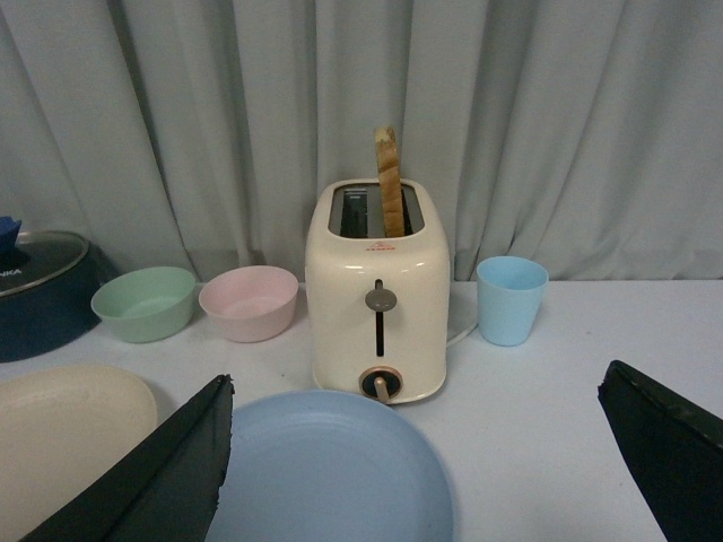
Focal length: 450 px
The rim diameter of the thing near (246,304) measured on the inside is 11 centimetres.
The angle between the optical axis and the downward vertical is 60 deg.
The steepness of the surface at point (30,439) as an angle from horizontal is 1 deg.
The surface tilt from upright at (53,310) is 5 deg.
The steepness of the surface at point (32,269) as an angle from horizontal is 2 deg.
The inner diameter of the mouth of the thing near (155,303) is 11 centimetres.
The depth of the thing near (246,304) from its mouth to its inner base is 4 centimetres.
